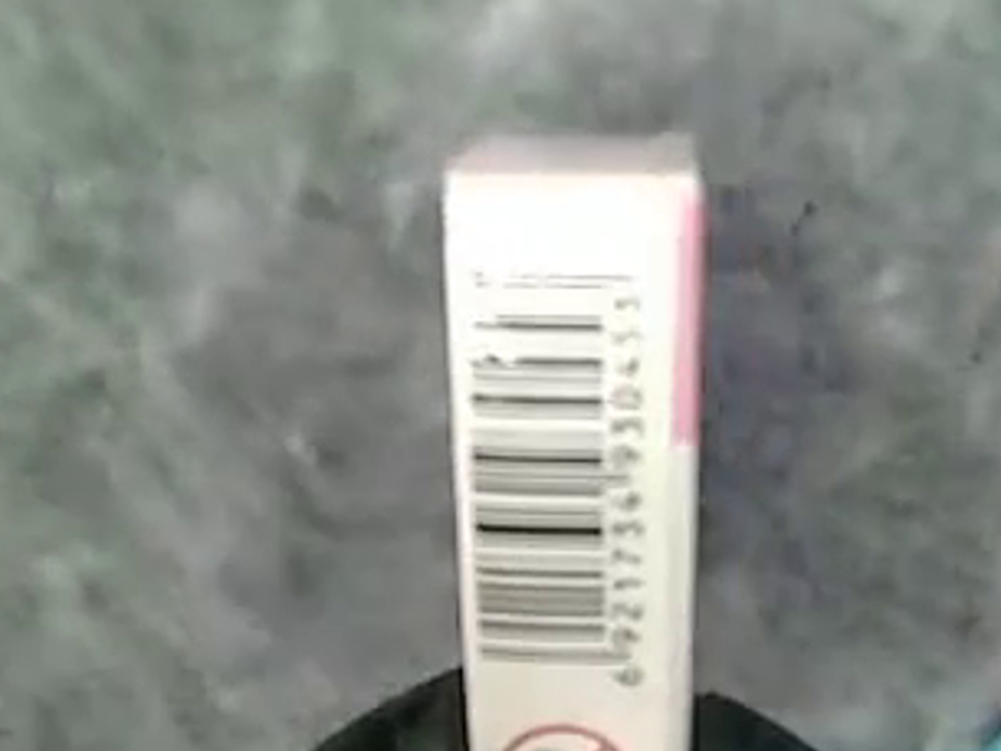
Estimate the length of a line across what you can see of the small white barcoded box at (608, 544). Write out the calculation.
True size ≈ 1.8 cm
Opposite edges: (457, 544), (697, 544)
Apparent size = 697 − 457 = 240 px
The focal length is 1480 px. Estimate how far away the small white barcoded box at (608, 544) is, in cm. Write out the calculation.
Distance from the camera = focal length × true size / apparent size = 1480 × 1.8 / 240 = 11.1 cm
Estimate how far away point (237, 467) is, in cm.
13.9
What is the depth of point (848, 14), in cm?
11.8
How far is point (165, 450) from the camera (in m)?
0.138
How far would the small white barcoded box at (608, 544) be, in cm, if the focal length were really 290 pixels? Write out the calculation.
Distance from the camera = focal length × true size / apparent size = 290 × 1.8 / 240 = 2.2 cm
